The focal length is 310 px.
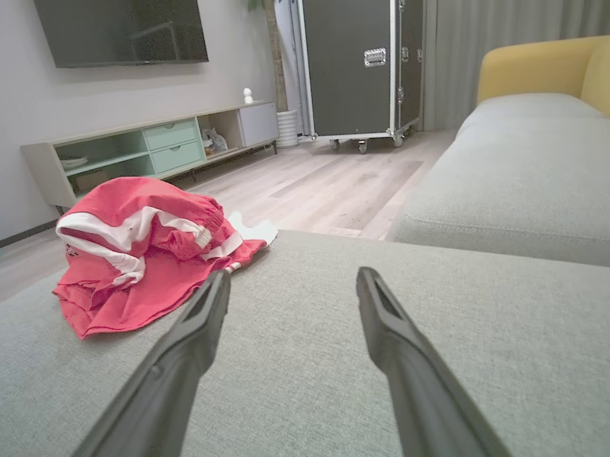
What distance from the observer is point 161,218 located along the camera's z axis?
344 millimetres

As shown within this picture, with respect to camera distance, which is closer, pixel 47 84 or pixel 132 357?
pixel 132 357

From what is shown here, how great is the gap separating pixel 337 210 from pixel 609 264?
1182 mm

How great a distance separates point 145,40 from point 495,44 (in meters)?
2.88

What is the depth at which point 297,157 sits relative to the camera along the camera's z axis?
2.94 m

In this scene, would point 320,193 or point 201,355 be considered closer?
point 201,355

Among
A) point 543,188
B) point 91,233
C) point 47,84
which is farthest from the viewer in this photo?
point 47,84

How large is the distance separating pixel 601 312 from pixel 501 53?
2.63 meters

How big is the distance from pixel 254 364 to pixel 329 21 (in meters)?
2.74

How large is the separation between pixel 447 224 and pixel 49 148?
6.154 ft

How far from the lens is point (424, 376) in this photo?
0.06 meters

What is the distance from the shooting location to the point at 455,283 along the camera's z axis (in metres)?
0.31

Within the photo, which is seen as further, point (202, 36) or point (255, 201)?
point (202, 36)

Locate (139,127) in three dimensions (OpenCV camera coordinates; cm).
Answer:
(-102.0, -62.4, 192.3)

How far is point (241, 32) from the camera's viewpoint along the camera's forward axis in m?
3.02

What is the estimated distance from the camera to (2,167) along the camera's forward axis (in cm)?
163.6

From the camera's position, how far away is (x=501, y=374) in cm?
20.2

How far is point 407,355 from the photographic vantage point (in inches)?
2.73

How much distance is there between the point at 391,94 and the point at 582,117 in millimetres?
1373

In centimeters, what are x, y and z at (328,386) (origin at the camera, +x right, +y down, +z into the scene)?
(1.6, 10.9, 20.8)

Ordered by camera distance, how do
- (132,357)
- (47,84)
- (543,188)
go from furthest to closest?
(47,84) > (543,188) > (132,357)

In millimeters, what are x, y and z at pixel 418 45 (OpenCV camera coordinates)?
(964, -1561, 2823)

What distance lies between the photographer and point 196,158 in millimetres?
2337
